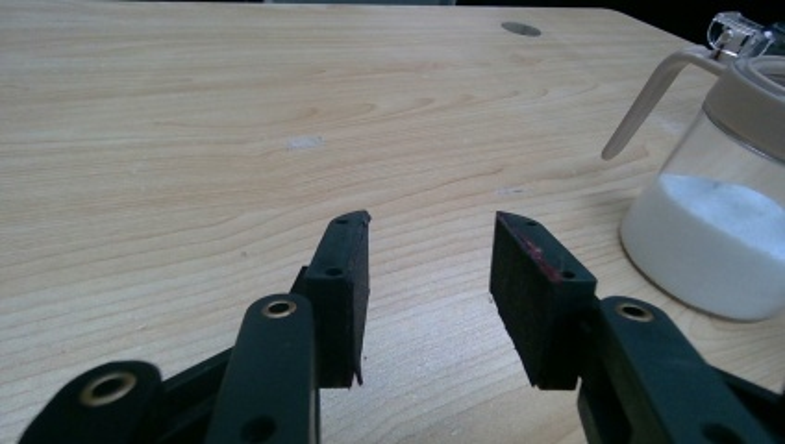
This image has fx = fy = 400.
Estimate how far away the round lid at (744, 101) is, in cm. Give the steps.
Actual size ≈ 3.5 cm
Edges: (744, 58), (744, 141)
Apparent size = 141 − 58 = 83 px
Depth = focal length × actual size ÷ apparent size = 400 × 3.5 ÷ 83 = 16.9 cm
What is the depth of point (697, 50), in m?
0.179
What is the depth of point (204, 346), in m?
0.143
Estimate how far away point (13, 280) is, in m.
0.152
